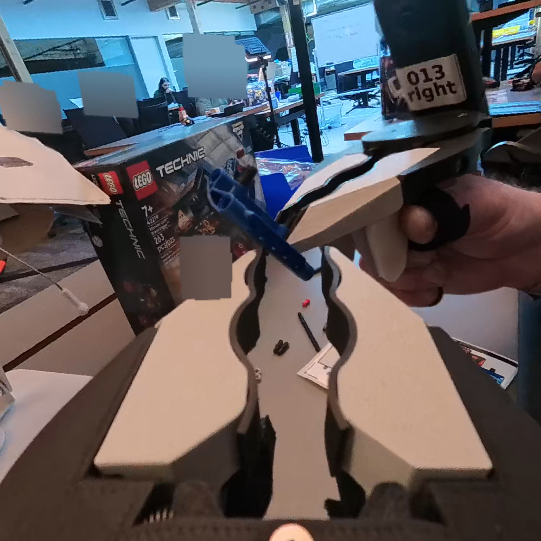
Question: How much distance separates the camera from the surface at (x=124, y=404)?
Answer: 7.4 cm

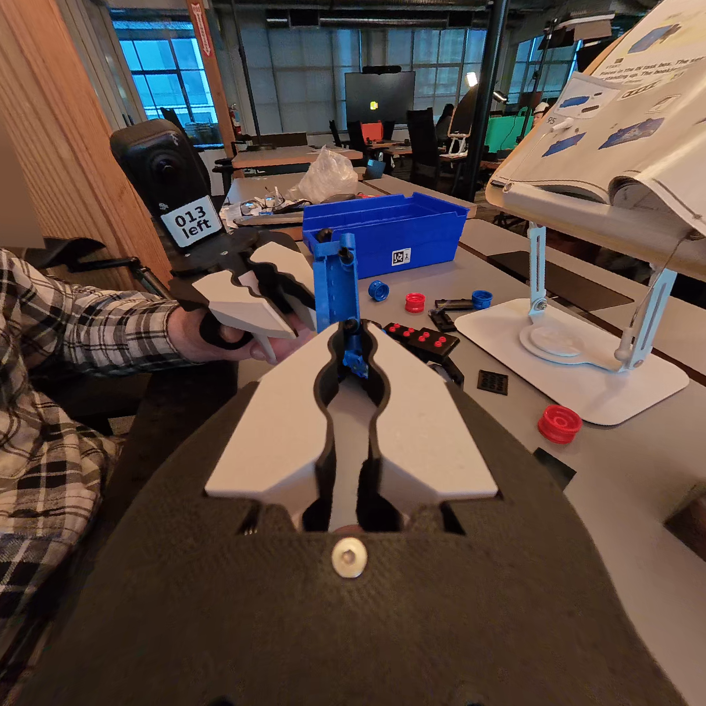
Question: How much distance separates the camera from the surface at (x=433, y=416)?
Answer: 8.2 cm

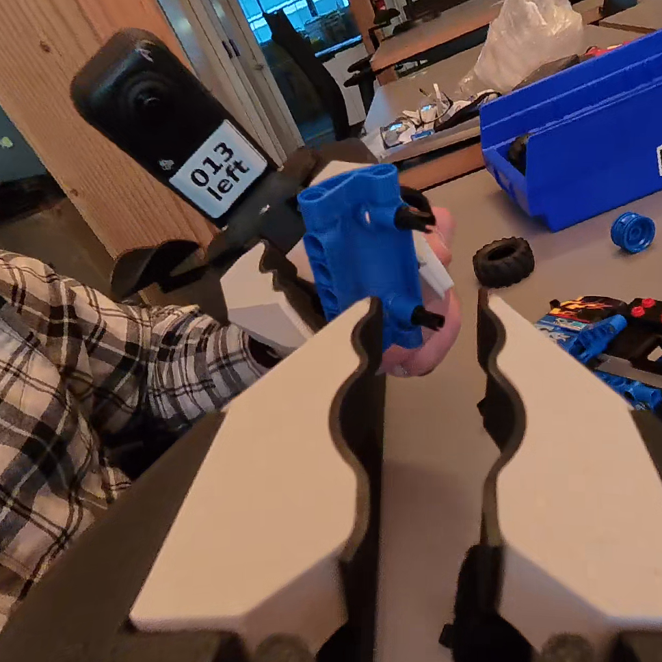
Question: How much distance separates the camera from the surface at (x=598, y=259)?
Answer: 45.2 cm

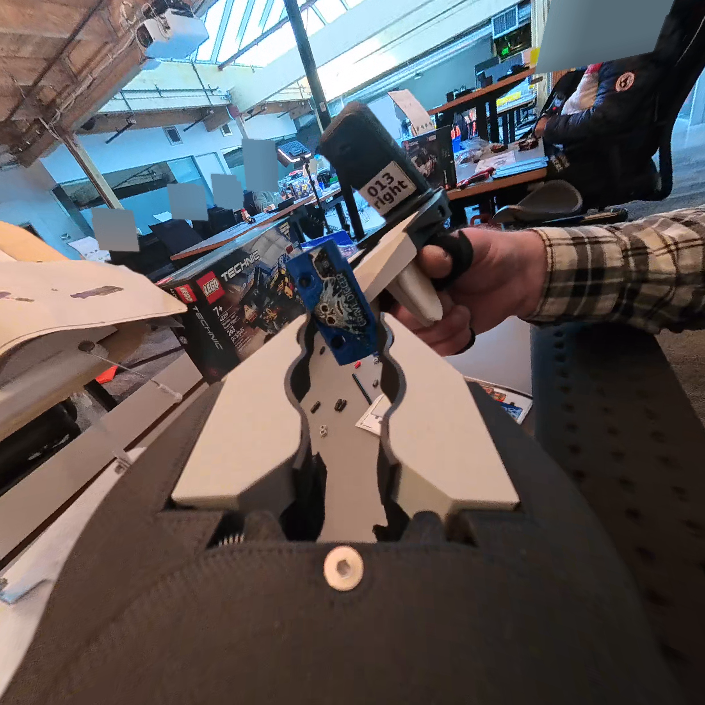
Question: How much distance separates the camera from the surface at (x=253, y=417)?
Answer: 8.1 cm

